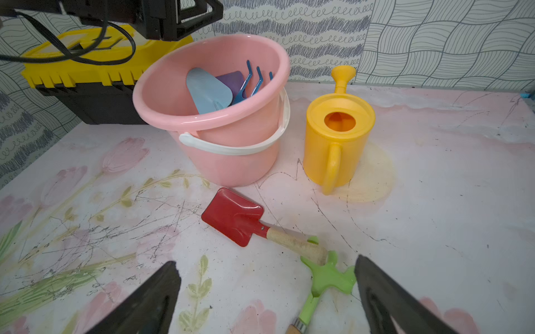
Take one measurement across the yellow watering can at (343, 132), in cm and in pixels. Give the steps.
True size ≈ 8.6 cm
Endpoints: (306, 117), (366, 141)
Size in the image = √((366 - 306)² + (141 - 117)²) = 65 px
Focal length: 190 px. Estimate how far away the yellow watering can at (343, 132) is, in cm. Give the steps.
Distance from the camera = focal length × true size / size in the image = 190 × 8.6 / 65 = 25.1 cm
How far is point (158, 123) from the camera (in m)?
0.21
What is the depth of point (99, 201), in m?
0.38
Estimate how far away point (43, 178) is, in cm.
43.9
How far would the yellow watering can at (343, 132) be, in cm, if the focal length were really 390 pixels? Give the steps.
Distance from the camera = focal length × true size / size in the image = 390 × 8.6 / 65 = 51.6 cm
